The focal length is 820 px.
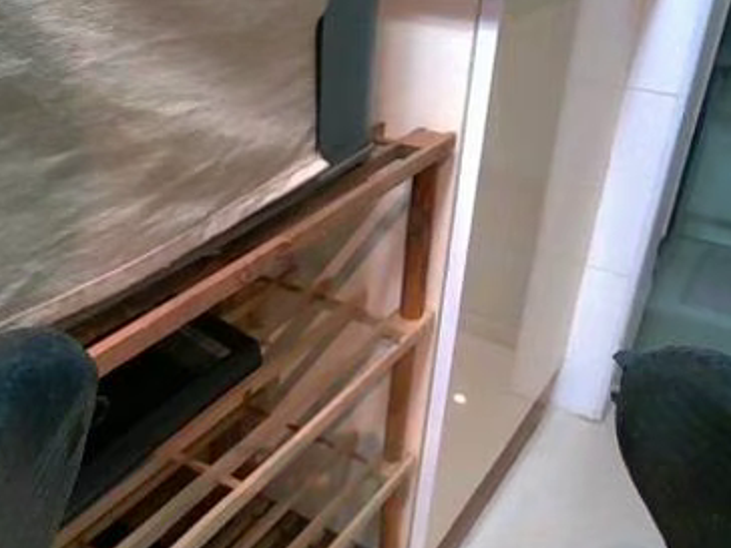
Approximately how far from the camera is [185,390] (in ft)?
1.961

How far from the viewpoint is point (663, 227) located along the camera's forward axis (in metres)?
1.193

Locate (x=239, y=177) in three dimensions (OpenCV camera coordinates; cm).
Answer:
(-7.4, -5.6, 47.1)

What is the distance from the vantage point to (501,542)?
1059 millimetres

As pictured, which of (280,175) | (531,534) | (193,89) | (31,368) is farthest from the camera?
(531,534)

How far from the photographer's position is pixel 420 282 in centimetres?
77.7

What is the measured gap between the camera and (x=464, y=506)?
1102 millimetres

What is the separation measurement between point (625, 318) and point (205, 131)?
891mm

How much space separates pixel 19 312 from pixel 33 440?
0.304 metres

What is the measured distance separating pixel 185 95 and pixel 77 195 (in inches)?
3.23

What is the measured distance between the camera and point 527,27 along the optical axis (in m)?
0.726

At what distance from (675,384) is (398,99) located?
2.180 ft

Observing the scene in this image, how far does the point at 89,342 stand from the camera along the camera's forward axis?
0.401 m

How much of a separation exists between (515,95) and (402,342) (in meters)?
0.248

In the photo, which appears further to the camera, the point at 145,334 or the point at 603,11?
the point at 603,11

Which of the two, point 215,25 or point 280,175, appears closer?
point 215,25

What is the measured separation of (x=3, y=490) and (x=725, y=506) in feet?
0.230

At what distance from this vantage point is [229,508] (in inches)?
22.59

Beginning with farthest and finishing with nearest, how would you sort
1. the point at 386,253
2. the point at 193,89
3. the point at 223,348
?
the point at 386,253, the point at 223,348, the point at 193,89

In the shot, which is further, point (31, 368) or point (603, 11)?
point (603, 11)

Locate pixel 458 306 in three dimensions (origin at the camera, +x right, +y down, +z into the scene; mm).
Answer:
(89, 32, 803)

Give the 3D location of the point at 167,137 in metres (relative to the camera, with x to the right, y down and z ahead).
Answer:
(-0.100, -0.069, 0.405)

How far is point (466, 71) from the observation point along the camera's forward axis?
2.291 ft
